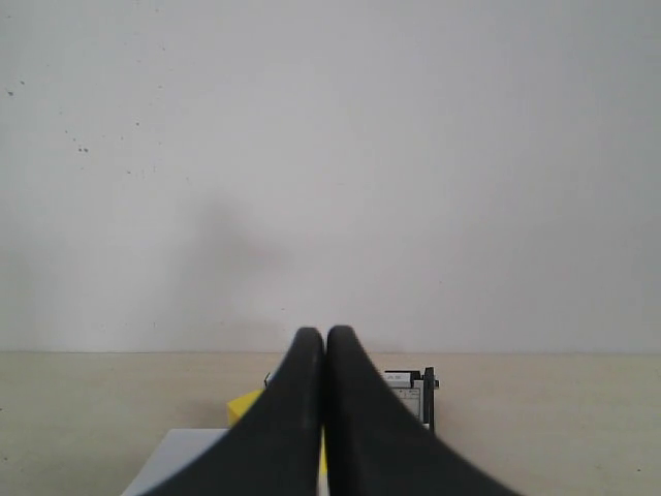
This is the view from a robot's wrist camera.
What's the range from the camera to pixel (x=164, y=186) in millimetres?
732 millimetres, roughly.
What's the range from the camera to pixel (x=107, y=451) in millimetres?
557 millimetres, roughly.
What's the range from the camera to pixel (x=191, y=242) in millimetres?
743 millimetres, roughly.
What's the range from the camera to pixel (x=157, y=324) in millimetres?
787 millimetres, roughly.
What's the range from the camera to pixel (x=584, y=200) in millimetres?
620 millimetres, roughly.
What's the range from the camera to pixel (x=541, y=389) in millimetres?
594 millimetres, roughly.
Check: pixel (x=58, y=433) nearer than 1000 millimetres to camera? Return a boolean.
True
